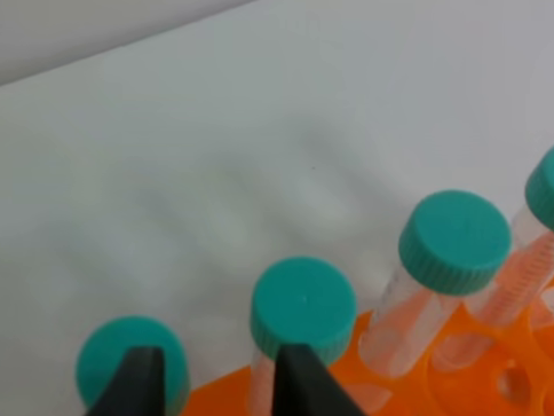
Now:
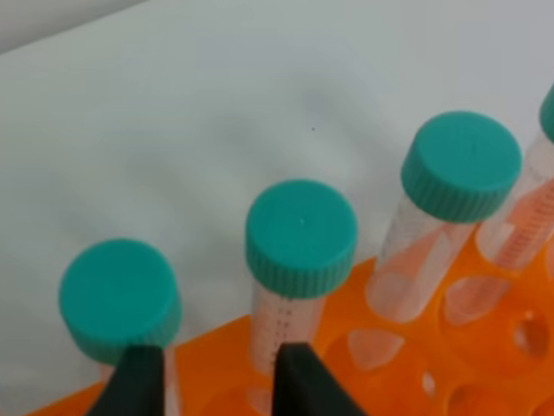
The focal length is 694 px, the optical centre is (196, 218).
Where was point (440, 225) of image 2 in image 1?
[433, 294]
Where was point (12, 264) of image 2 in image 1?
[12, 300]
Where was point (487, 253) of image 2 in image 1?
[475, 312]
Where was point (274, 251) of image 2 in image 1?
[279, 326]
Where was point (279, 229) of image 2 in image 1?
[284, 305]
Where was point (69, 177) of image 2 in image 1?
[69, 213]
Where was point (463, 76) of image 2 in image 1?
[453, 123]
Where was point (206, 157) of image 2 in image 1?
[204, 197]
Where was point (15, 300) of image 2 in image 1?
[15, 337]
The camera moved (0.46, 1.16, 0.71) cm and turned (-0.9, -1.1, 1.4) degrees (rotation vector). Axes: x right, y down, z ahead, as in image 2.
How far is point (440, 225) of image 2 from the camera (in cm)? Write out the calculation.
Match in image 1: (433, 294)
Lens distortion: small
With the camera's turn undone = (433, 294) rotated by (0.9, 1.1, -1.4) degrees = (449, 277)
Disparity in y = 277 − 225 = 52 px
Pixels from centre = 277 − 218 = 59 px
Depth = (focal length × move down − pixels from centre × move ahead) / disparity = (694 × 1.16 − 59 × 0.71) / 52 = (805.04 − 41.89) / 52 = 763.15 / 52 = 14.7 cm
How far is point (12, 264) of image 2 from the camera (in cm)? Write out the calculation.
Match in image 1: (12, 300)
Lens distortion: small
With the camera's turn undone = (12, 300) rotated by (0.9, 1.1, -1.4) degrees = (28, 293)
Disparity in y = 293 − 264 = 29 px
Pixels from centre = 293 − 218 = 75 px
Depth = (focal length × move down − pixels from centre × move ahead) / disparity = (694 × 1.16 − 75 × 0.71) / 29 = (805.04 − 53.25) / 29 = 751.79 / 29 = 25.9 cm
